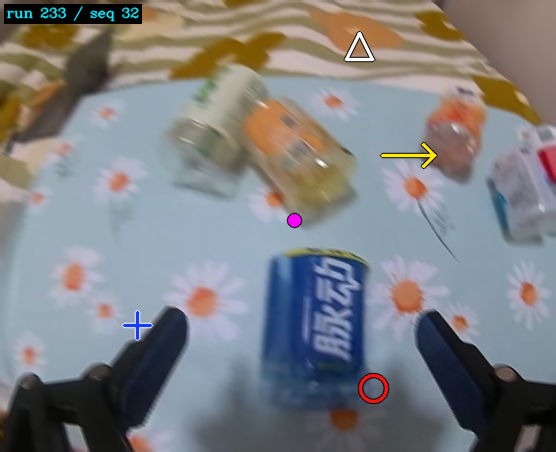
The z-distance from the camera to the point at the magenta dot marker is 0.235 m.
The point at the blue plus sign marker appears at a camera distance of 0.198 m.
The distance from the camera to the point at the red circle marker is 0.171 m.
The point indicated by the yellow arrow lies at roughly 0.245 m from the camera.
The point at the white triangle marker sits 0.681 m from the camera.
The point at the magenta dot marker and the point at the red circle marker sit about 0.143 m from each other.
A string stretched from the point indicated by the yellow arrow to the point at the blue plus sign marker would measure 0.301 m.
